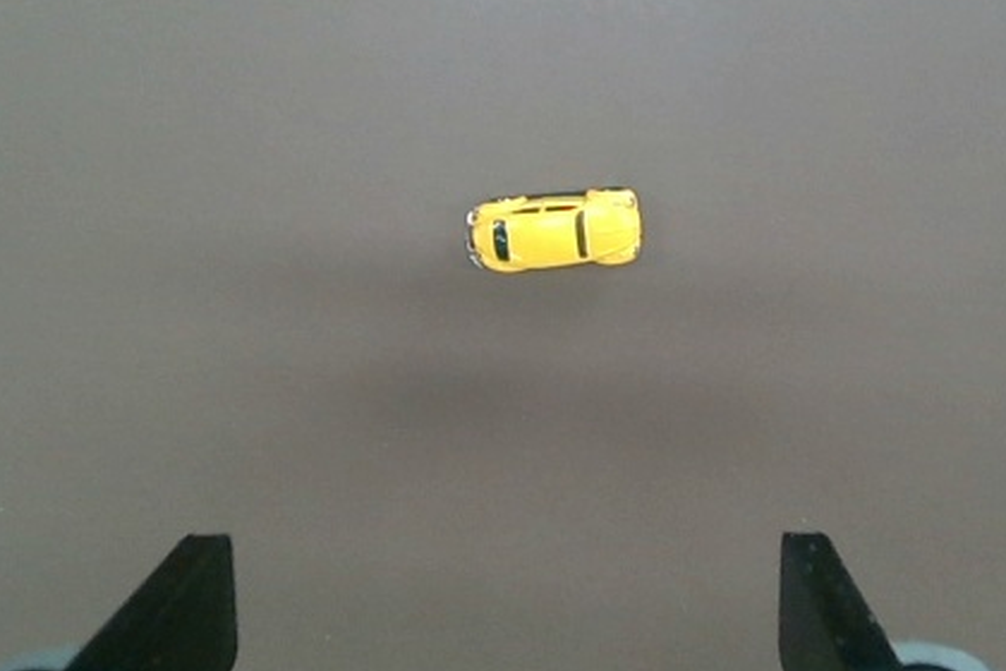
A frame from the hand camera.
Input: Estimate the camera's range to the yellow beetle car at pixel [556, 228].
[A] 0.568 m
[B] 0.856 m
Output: A
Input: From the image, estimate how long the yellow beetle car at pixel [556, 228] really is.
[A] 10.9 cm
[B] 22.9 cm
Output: A
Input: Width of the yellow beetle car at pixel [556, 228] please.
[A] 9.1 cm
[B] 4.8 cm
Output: B
